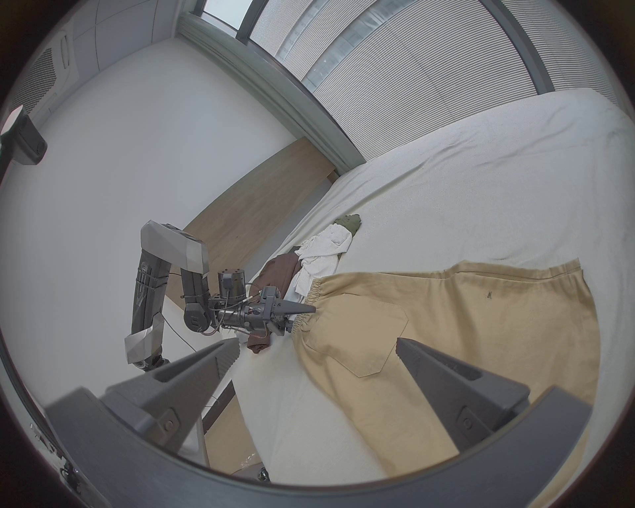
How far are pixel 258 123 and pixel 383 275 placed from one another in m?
1.485

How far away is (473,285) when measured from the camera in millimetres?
161

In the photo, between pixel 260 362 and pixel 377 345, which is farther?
pixel 260 362

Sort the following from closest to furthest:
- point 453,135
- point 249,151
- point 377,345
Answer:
point 377,345 < point 453,135 < point 249,151

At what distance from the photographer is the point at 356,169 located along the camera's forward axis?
3.943 ft

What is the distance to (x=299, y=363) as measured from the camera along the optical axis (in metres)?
0.302

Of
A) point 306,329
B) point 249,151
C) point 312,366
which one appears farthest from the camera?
point 249,151

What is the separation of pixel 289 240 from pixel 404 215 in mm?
688

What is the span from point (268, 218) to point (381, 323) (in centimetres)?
96.9

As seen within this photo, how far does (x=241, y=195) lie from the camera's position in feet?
3.224

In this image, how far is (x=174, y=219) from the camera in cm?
81.0

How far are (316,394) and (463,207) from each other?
17.13 inches

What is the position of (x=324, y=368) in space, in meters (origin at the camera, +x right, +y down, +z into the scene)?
(0.012, 0.177, 0.239)

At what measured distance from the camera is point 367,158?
1.249 meters

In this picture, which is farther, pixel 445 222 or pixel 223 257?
pixel 223 257

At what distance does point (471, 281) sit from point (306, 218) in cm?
100.0

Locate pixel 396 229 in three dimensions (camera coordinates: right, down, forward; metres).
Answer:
(0.192, -0.061, 0.389)

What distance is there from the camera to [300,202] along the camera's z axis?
1.178 m

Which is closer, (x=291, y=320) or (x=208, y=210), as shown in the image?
(x=291, y=320)

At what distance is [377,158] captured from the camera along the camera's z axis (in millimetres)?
1051

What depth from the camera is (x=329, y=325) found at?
0.270m

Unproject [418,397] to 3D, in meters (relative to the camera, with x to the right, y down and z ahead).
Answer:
(0.114, 0.160, 0.140)

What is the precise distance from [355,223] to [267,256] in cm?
67.8
